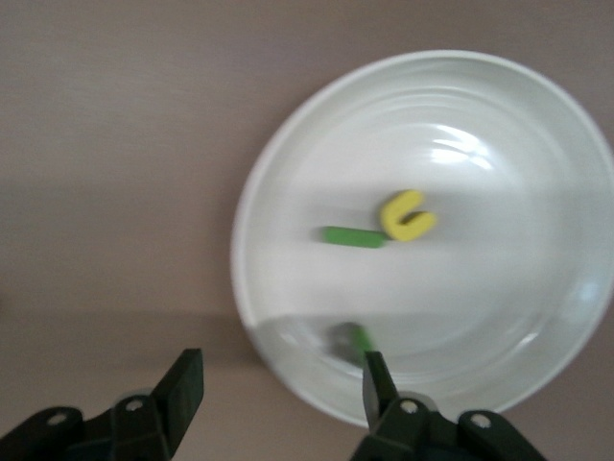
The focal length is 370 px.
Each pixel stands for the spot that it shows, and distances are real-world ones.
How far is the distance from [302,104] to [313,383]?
15.0 centimetres

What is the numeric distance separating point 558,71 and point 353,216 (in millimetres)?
132

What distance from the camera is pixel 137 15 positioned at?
17.9 centimetres

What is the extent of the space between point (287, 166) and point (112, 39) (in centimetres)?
10.6

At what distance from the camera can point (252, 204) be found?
0.17m

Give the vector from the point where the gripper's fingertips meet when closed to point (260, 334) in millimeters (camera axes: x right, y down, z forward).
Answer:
(-14, -8, 25)

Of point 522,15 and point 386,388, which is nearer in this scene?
point 386,388

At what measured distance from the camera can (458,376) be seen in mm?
217

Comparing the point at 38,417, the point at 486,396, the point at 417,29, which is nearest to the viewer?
the point at 38,417

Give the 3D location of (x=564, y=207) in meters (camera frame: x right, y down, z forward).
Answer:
(0.135, -0.013, 0.195)

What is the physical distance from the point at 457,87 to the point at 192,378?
17.5 centimetres

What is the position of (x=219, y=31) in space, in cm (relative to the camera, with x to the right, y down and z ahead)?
(-4.5, -9.9, 18.2)

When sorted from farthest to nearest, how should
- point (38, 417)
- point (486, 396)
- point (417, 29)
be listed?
1. point (486, 396)
2. point (417, 29)
3. point (38, 417)

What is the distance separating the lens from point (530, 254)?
0.21 m

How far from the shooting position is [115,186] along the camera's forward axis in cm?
19.6

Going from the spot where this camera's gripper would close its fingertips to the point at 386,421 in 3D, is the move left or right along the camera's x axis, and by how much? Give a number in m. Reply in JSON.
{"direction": "right", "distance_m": 0.033}

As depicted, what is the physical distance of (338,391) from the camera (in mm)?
208

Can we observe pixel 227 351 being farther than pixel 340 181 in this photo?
Yes

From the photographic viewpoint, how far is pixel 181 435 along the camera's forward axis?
5.10 inches

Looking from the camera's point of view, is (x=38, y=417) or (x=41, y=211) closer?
(x=38, y=417)

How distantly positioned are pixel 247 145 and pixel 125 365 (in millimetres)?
147

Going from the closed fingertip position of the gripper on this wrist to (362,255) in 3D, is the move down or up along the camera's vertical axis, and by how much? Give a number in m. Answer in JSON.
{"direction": "up", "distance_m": 0.047}

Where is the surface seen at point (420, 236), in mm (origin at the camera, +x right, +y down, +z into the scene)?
(61, 3, 204)

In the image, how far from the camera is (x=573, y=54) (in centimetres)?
19.2

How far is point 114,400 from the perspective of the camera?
222 mm

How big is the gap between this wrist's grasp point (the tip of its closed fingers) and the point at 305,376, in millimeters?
44

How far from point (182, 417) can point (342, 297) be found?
10.5cm
